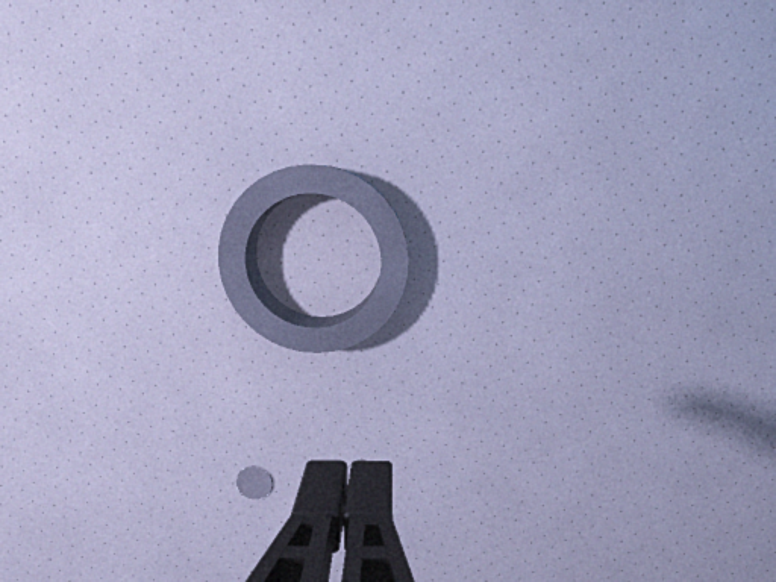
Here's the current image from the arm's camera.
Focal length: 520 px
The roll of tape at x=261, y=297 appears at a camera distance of 0.299 m.
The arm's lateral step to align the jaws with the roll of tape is 0.064 m to the left.
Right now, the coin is 0.246 m from the gripper tips.
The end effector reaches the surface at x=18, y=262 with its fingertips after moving 0.217 m to the left, 0.024 m up and 0.198 m forward.
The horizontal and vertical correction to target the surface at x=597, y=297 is 0.136 m to the right and 0.004 m up.
